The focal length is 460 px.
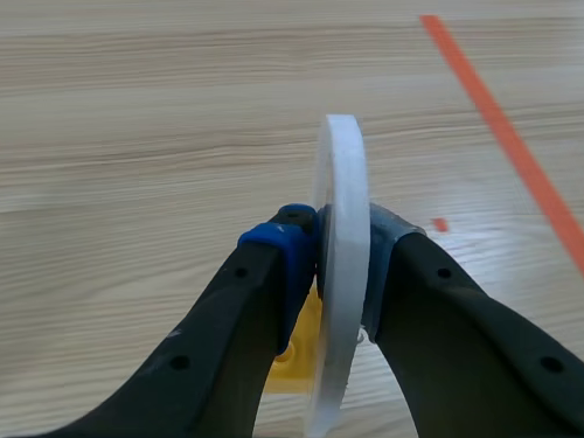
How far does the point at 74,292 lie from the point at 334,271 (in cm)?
17.8

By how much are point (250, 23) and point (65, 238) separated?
0.806ft

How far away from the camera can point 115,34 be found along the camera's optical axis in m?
0.373

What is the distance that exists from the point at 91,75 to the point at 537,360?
35.2 cm

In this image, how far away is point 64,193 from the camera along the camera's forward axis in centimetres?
27.8

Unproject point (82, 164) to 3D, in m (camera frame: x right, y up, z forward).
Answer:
(-0.134, 0.035, 0.292)

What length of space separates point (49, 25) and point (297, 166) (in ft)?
0.818

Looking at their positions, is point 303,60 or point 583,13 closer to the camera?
point 303,60

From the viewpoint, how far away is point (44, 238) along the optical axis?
260 mm

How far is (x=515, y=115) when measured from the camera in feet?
1.163

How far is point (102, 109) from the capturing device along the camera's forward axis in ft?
1.058

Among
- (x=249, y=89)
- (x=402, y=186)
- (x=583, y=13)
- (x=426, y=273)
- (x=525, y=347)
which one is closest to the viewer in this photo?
(x=525, y=347)

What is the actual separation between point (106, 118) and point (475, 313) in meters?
0.292

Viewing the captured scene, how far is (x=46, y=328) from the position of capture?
23.1 centimetres

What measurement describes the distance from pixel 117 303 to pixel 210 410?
18.1 cm

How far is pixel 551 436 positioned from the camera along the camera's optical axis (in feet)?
0.234

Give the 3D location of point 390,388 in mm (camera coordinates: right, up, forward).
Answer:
(48, -83, 226)

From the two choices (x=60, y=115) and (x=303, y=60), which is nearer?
(x=60, y=115)

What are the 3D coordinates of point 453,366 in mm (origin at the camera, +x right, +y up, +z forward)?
(35, -32, 100)

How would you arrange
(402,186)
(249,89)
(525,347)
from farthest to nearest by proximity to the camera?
(249,89) → (402,186) → (525,347)

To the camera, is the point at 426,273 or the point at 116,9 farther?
the point at 116,9

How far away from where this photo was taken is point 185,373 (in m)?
0.082

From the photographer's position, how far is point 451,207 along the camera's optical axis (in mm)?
295
